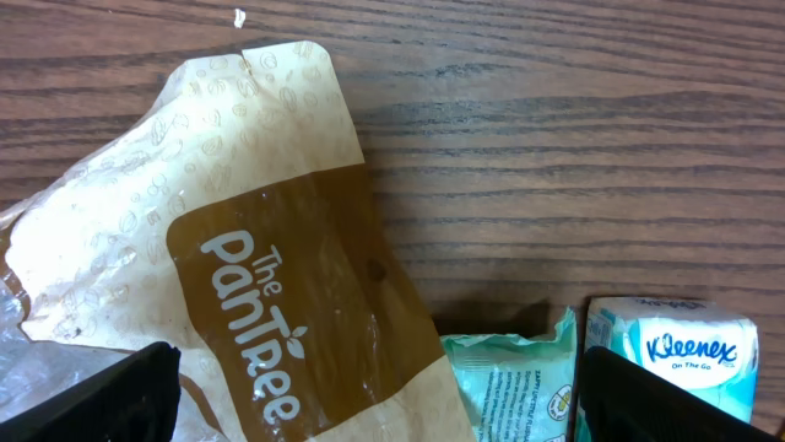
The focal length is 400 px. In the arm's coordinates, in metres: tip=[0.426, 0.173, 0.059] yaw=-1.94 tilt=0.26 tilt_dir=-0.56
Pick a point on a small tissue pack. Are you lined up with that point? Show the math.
Small tissue pack: pixel (691, 341)
Where the gripper would land: (384, 322)
Gap right in the image: about 0.107 m
Gap up in the image: about -0.013 m
Image right, in the arm's axes = (cos(yaw), sin(yaw)) = (cos(-1.94), sin(-1.94)) = (-0.361, -0.933)
Image up, in the arm's axes = (-sin(yaw), cos(yaw)) = (0.933, -0.361)
Move = gap right * image right + gap up * image up = 0.107 * (-0.361, -0.933) + (-0.013) * (0.933, -0.361) = (-0.051, -0.095) m
New position = tip + move = (0.426, 0.173) + (-0.051, -0.095) = (0.375, 0.078) m
Length of the move = sqrt((-0.051)^2 + (-0.095)^2) = 0.108 m
Lined up (within 0.02 m)? 0.108 >= 0.02, so no
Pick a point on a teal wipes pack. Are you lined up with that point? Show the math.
Teal wipes pack: pixel (513, 370)
Where the gripper would land: (384, 322)
Gap right in the image: about 0.043 m
Gap up in the image: about -0.020 m
Image right, in the arm's axes = (cos(yaw), sin(yaw)) = (cos(-1.94), sin(-1.94)) = (-0.361, -0.933)
Image up, in the arm's axes = (-sin(yaw), cos(yaw)) = (0.933, -0.361)
Move = gap right * image right + gap up * image up = 0.043 * (-0.361, -0.933) + (-0.020) * (0.933, -0.361) = (-0.034, -0.033) m
New position = tip + move = (0.426, 0.173) + (-0.034, -0.033) = (0.392, 0.140) m
Length of the move = sqrt((-0.034)^2 + (-0.033)^2) = 0.047 m
Lined up (within 0.02 m)? 0.047 >= 0.02, so no
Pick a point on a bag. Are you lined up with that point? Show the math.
Bag: pixel (200, 244)
Where the gripper would land: (384, 322)
Gap right in the image: about -0.050 m
Gap up in the image: about 0.026 m
Image right, in the arm's axes = (cos(yaw), sin(yaw)) = (cos(-1.94), sin(-1.94)) = (-0.361, -0.933)
Image up, in the arm's axes = (-sin(yaw), cos(yaw)) = (0.933, -0.361)
Move = gap right * image right + gap up * image up = -0.050 * (-0.361, -0.933) + 0.026 * (0.933, -0.361) = (0.042, 0.037) m
New position = tip + move = (0.426, 0.173) + (0.042, 0.037) = (0.468, 0.210) m
Length of the move = sqrt(0.042^2 + 0.037^2) = 0.056 m
Lined up (within 0.02 m)? 0.056 >= 0.02, so no
